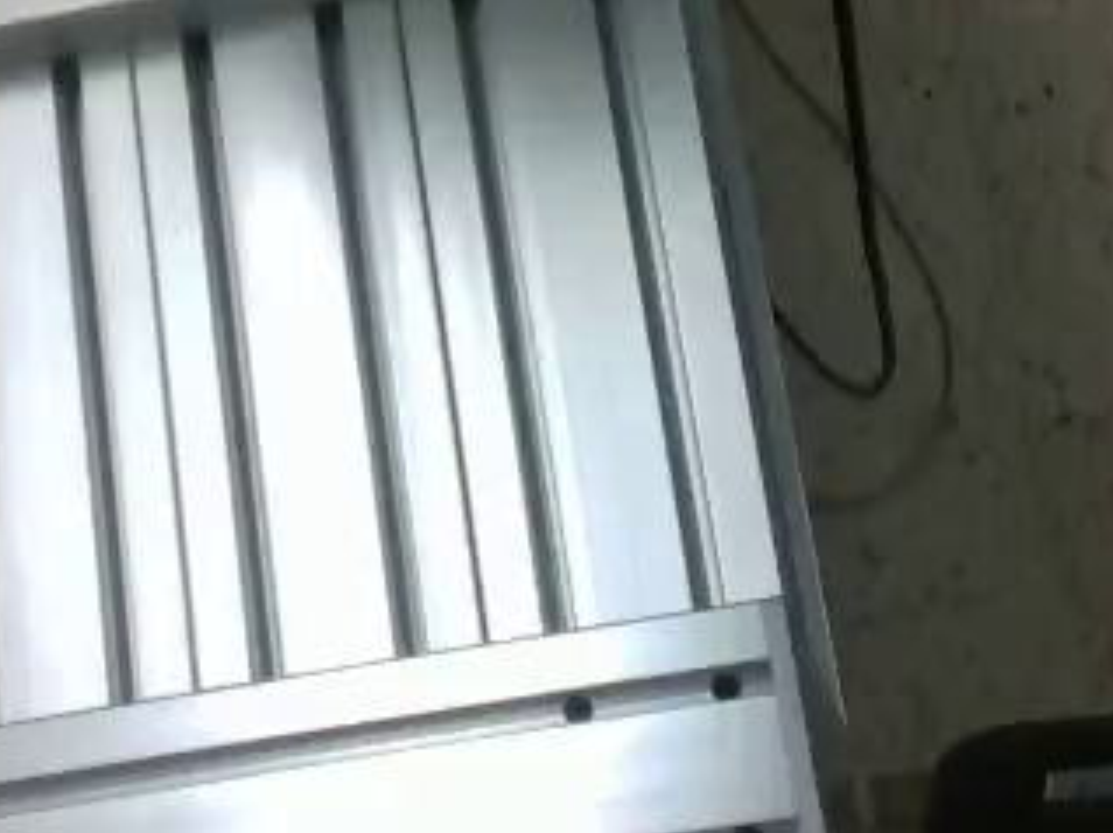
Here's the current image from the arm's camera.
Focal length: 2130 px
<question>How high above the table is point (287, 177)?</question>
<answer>0.0 cm</answer>
